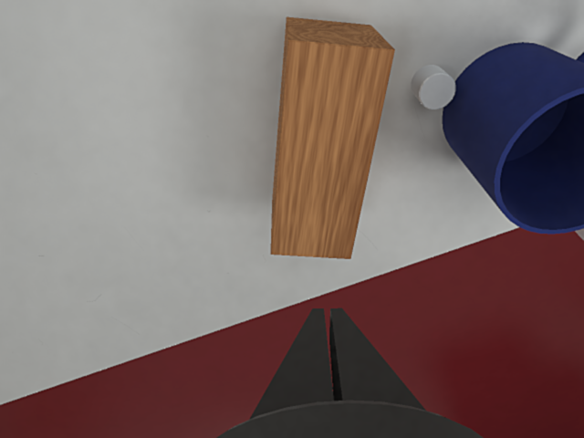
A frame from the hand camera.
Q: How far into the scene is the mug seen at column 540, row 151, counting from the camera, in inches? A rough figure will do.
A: 13 in
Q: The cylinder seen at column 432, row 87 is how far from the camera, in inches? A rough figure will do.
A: 11 in
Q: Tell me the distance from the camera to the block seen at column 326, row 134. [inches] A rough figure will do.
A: 10 in
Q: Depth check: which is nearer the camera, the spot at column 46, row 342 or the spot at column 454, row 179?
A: The spot at column 454, row 179
